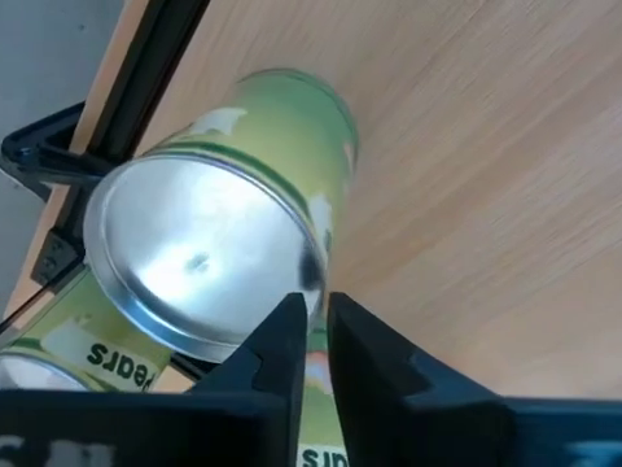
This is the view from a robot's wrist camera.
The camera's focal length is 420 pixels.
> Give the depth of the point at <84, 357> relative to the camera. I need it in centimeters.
16.1
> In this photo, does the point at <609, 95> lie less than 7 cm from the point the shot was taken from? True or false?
false
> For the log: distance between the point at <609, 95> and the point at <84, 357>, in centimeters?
22.4
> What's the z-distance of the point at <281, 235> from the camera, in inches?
4.4
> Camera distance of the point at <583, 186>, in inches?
7.2
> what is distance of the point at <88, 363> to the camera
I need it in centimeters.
16.1
